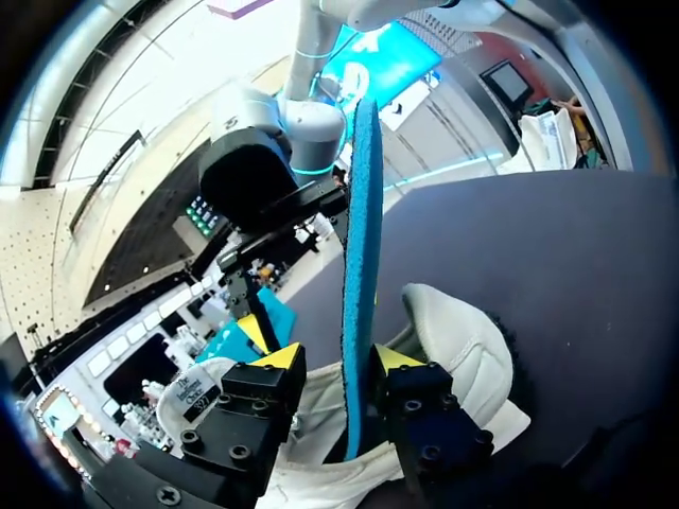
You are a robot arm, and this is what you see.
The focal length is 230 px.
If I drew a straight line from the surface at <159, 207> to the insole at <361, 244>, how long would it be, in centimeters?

I'd say 744.5 centimeters.

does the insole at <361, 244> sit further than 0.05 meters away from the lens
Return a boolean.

True

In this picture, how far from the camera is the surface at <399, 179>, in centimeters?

495.4 centimeters.

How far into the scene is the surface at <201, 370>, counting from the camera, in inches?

It's 4.7 inches away.

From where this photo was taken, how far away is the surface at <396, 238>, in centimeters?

About 58.5 centimeters.

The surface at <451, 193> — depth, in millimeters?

Roughly 512 millimeters from the viewpoint.

